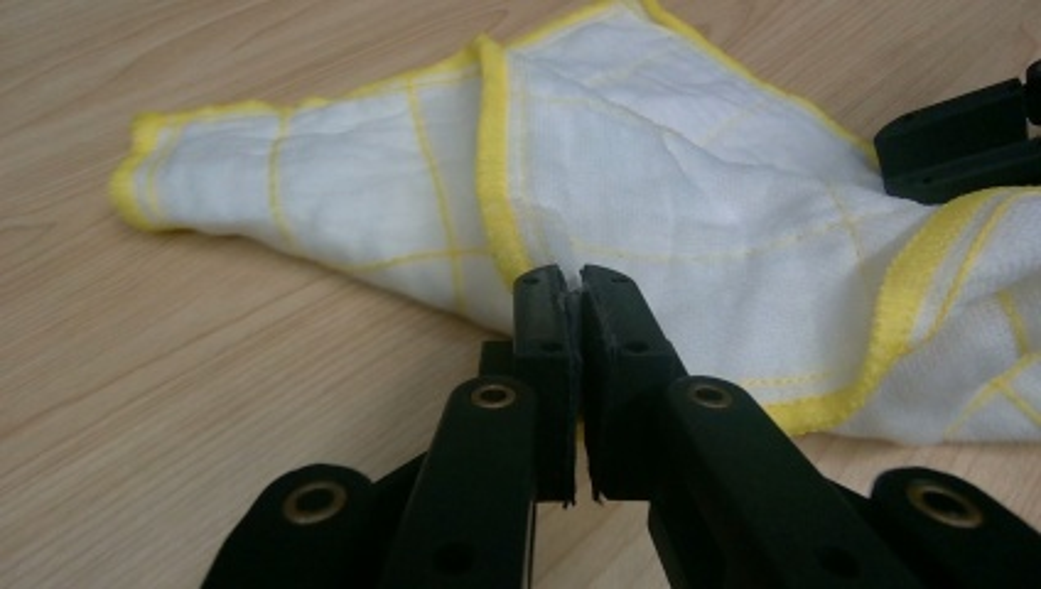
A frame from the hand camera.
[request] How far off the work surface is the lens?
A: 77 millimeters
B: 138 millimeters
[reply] B
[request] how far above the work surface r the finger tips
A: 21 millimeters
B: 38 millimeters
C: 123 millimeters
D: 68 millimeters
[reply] B
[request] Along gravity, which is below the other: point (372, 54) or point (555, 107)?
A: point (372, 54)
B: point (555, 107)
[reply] A
